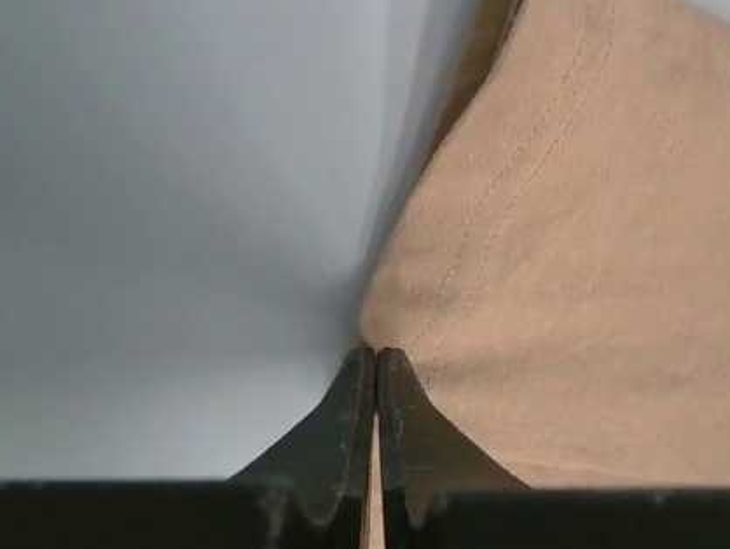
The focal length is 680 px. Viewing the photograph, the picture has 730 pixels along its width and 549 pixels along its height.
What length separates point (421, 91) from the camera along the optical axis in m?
0.14

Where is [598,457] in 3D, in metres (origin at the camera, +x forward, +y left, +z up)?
(0.181, -0.063, -0.049)

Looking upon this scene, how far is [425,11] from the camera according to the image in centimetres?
13.7

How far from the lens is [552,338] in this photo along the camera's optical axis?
0.542 ft

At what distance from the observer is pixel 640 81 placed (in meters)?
0.15

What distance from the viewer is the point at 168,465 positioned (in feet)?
0.50

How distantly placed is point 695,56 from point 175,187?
0.391ft

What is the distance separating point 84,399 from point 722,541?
13.5cm

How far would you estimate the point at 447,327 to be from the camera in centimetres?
15.6

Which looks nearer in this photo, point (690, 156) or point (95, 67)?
point (95, 67)

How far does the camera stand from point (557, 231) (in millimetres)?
156

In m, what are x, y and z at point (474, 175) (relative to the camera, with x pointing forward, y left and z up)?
(0.148, -0.024, 0.022)

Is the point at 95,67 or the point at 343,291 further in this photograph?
the point at 343,291

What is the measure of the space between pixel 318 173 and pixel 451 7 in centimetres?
4.3

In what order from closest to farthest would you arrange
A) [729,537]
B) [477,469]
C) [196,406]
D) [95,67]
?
[729,537]
[477,469]
[95,67]
[196,406]

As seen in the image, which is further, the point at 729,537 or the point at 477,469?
the point at 477,469

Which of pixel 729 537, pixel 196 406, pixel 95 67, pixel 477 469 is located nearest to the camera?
pixel 729 537

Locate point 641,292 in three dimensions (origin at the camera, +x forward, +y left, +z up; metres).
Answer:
(0.169, -0.070, -0.004)

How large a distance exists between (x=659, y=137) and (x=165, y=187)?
0.365 ft

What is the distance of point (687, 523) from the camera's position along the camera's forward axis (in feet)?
0.10

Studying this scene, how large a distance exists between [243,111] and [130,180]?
0.03 metres

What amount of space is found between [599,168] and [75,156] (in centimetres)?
11.1

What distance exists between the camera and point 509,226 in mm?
152
